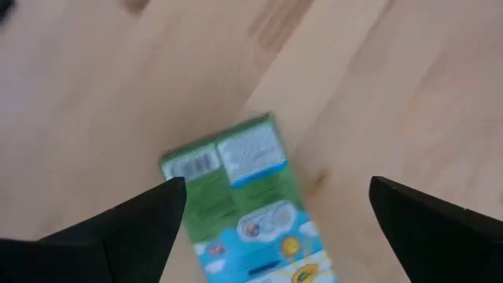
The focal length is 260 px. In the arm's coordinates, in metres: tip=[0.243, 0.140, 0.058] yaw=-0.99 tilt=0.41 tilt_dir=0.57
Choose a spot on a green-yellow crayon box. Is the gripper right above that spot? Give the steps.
Green-yellow crayon box: at (239, 196)
Spot straight below the gripper: (270, 178)
Error right in the image ≈ -0.017 m
Error up in the image ≈ -0.010 m
Image right, in the arm's axes = (cos(yaw), sin(yaw)) = (cos(-0.99), sin(-0.99)) = (0.549, -0.836)
Image up, in the arm's axes = (-sin(yaw), cos(yaw)) = (0.836, 0.549)
Move = error right · image right + error up · image up = -0.017 · (0.549, -0.836) + (-0.010) · (0.836, 0.549) = (-0.018, 0.009) m
New position = tip + move = (0.243, 0.140) + (-0.018, 0.009) = (0.225, 0.149) m
Distance to move = √((-0.018)² + 0.009²) = 0.02012 m
Lined up (within 0.02 m)? 0.02012 ≥ 0.02, so no
